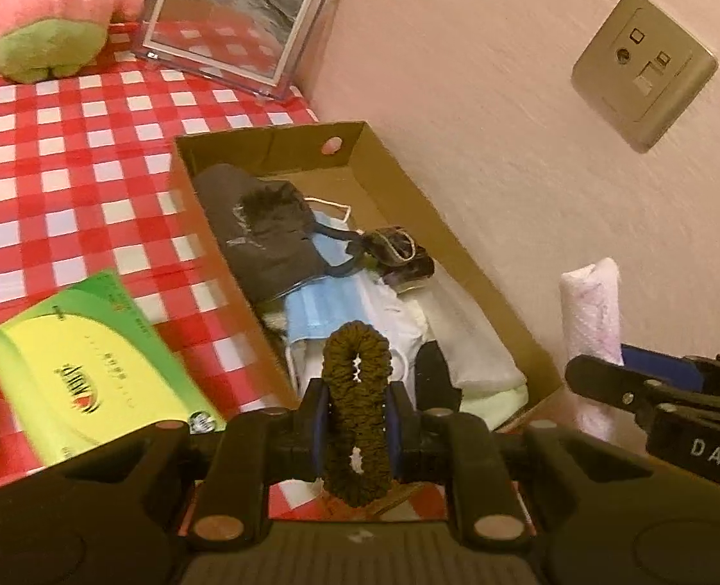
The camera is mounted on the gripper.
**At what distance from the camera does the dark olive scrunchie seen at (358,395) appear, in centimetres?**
12.7 cm

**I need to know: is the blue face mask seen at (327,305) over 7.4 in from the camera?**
yes

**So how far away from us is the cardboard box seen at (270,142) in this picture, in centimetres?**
43.7 cm

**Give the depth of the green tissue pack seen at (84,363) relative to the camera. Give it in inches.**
8.7 in

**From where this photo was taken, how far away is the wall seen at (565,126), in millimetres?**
324 mm

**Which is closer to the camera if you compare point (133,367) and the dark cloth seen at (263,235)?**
point (133,367)

